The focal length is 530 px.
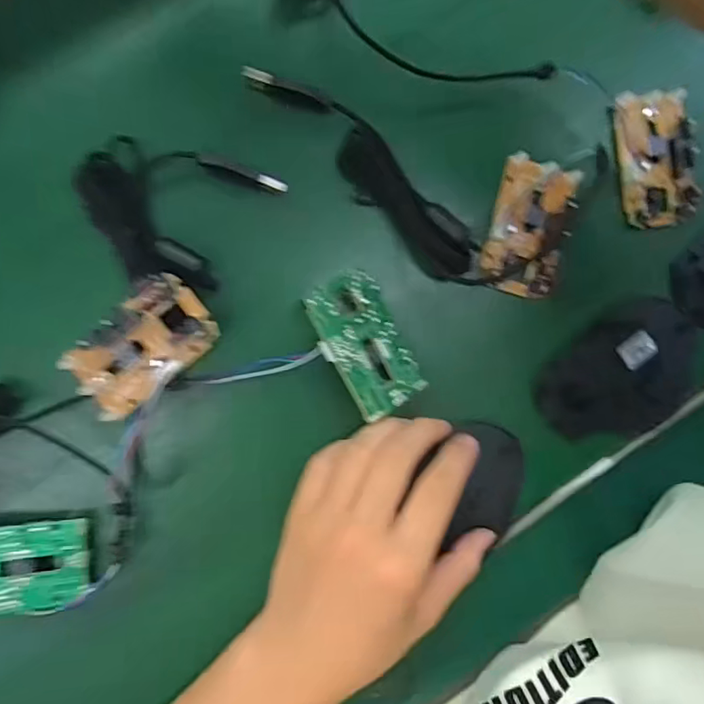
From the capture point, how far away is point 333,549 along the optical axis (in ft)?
0.857

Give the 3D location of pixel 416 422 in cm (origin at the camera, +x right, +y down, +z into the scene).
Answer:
(3.6, 3.9, 29.3)

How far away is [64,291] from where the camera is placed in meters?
0.330

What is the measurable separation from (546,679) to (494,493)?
3.92 inches

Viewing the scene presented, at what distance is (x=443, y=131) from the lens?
0.354 metres

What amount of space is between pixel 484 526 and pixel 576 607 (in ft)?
0.266

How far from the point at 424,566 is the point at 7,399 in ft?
0.779

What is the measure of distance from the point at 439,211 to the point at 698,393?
0.210 m

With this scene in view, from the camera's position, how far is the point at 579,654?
241 millimetres

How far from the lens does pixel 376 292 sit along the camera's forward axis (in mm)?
300

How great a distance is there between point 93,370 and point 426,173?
0.244 metres

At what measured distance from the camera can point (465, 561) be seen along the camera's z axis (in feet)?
0.968

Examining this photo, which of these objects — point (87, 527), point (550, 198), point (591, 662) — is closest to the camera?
point (591, 662)

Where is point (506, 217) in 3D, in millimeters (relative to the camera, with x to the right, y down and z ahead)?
(94, -82, 325)

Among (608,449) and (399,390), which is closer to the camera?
(399,390)

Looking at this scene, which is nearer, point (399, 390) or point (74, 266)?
point (399, 390)

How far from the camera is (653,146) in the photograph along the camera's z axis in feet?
1.100

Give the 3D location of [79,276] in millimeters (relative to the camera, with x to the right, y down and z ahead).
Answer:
(-171, -48, 336)

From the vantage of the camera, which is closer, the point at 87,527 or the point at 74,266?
the point at 87,527

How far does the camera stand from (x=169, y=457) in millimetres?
314

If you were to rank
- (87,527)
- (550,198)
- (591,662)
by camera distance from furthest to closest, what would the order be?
(550,198) > (87,527) > (591,662)

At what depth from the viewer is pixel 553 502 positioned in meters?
0.328

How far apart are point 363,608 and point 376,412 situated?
0.095 m
